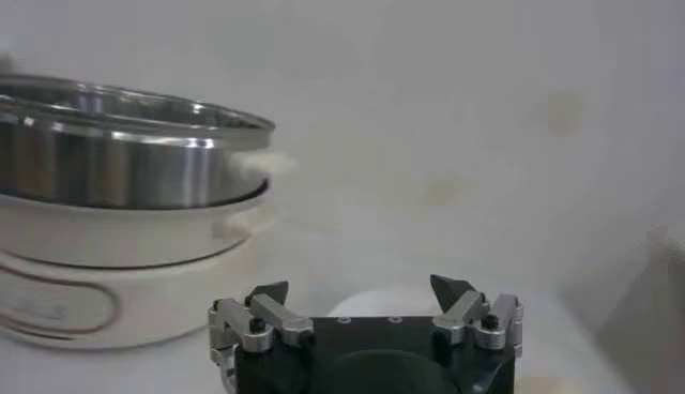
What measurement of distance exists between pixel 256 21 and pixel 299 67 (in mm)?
118

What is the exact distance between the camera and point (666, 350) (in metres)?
0.61

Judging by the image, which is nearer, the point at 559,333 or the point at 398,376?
the point at 398,376

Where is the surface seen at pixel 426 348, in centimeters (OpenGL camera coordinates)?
(3.3, -5.9, -14.4)

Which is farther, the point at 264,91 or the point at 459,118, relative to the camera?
the point at 264,91

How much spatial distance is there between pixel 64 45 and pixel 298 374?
2.987ft

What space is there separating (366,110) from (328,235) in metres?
0.24

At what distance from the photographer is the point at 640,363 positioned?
613 millimetres

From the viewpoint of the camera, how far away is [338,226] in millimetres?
681

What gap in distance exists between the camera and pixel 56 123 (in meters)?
0.24

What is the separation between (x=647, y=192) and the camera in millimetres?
578

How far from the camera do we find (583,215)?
601mm

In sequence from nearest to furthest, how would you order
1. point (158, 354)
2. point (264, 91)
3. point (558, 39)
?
point (158, 354) → point (558, 39) → point (264, 91)

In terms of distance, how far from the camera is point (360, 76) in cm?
63.1

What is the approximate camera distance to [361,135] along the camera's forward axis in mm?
646

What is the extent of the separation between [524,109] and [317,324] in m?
0.57

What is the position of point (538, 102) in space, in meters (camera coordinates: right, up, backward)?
(0.323, 0.169, -0.584)

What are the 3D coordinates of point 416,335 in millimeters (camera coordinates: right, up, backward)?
(31, -57, -152)

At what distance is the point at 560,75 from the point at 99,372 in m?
0.72

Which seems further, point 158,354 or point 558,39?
point 558,39

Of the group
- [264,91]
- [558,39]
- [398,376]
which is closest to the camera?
[398,376]

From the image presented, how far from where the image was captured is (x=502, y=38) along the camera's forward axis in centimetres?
57.8

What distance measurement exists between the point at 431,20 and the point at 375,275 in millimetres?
465
